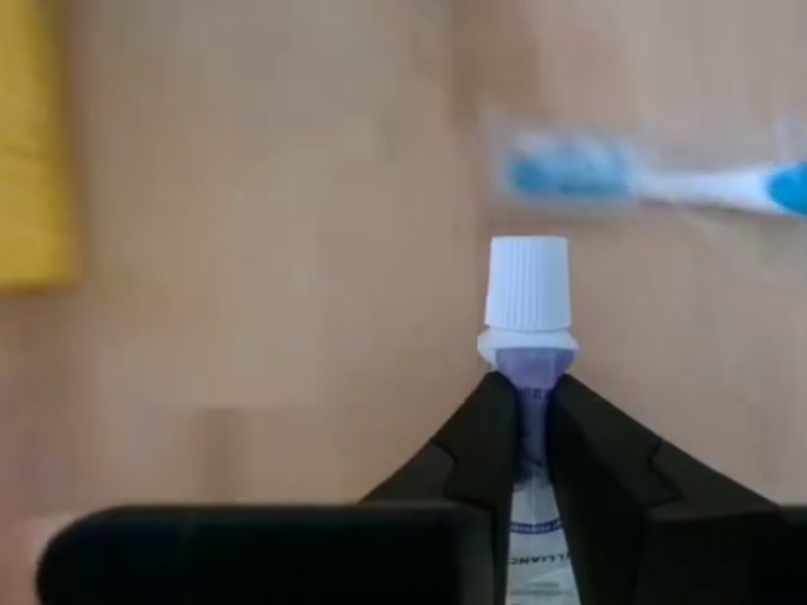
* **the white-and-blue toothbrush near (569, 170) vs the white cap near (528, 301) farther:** white-and-blue toothbrush
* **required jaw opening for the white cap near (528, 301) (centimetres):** 1.5
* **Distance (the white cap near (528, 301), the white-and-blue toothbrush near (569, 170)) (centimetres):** 5.9
